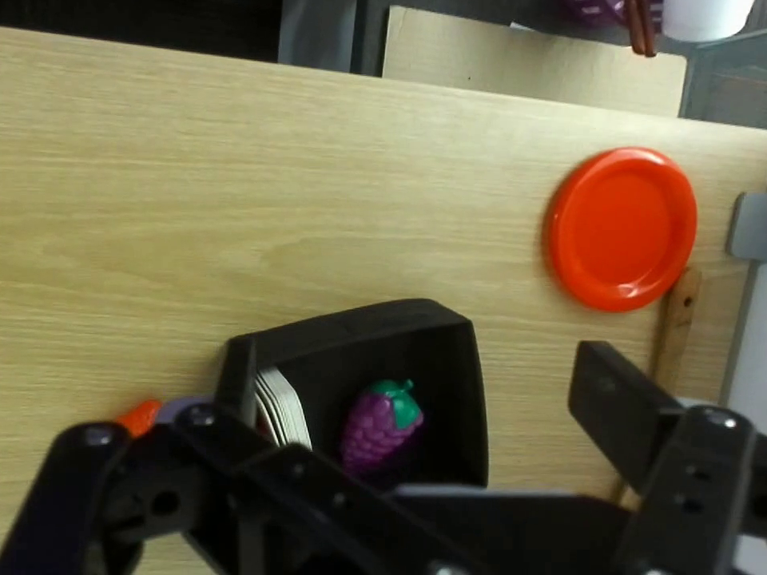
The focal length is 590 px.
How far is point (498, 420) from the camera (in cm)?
50.3
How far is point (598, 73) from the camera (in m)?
0.64
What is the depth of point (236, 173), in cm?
40.7
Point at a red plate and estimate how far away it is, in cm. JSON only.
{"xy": [622, 210], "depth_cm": 48.1}
